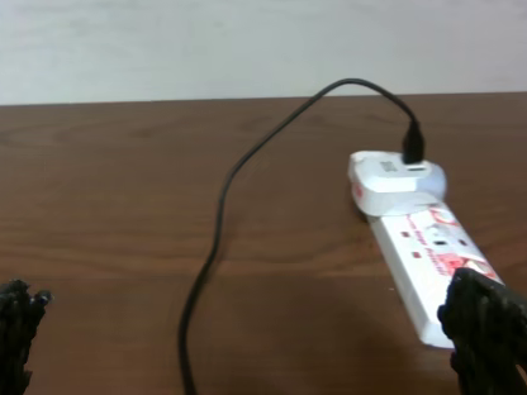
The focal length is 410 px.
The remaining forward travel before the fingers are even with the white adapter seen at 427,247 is 17.7 cm.
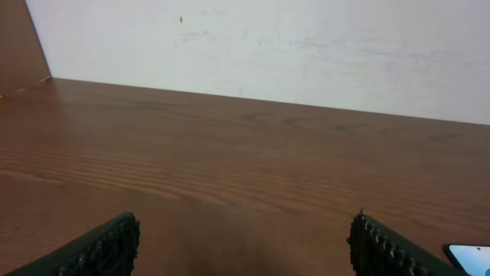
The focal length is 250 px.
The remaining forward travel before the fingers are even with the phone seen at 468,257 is 11.6 cm.
